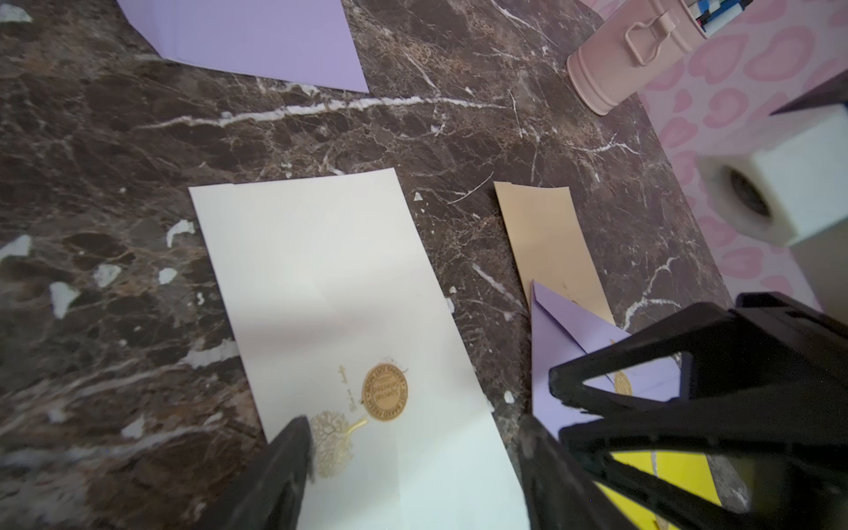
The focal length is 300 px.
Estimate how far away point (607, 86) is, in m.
0.37
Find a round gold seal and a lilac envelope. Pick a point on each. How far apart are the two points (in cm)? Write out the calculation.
Round gold seal: pixel (384, 387), depth: about 14.8 cm
Lilac envelope: pixel (569, 332), depth: about 22.5 cm
Difference across the image: about 13.4 cm
Depth difference = 22.5 - 14.8 = 7.7 cm
Total distance = sqrt(difference across the image^2 + depth difference^2) = sqrt(13.4^2 + 7.7^2) = 15.5 cm
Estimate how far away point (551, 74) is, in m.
0.36
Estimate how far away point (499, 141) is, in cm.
26.5
